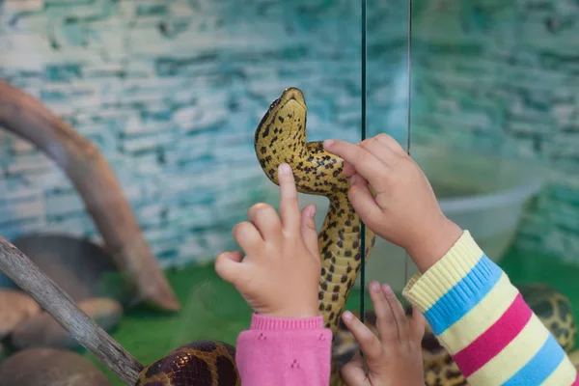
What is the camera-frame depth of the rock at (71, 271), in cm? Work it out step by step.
Edge pixels: (12, 241), (118, 293)
True span across the line of sight ≈ 21.4 cm
Apparent span = sqrt((118 - 12)^2 + (293 - 241)^2) = 118 px
Focal length ≈ 610 px
Distance from the camera = focal length * true span / apparent span = 610 * 21.4 / 118 = 110.6 cm
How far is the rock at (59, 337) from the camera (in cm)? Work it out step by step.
Edge pixels: (11, 343), (122, 309)
True span across the line of sight ≈ 18.8 cm
Apparent span = sqrt((122 - 11)^2 + (343 - 309)^2) = 116 px
Distance from the camera = focal length * true span / apparent span = 610 * 18.8 / 116 = 98.9 cm
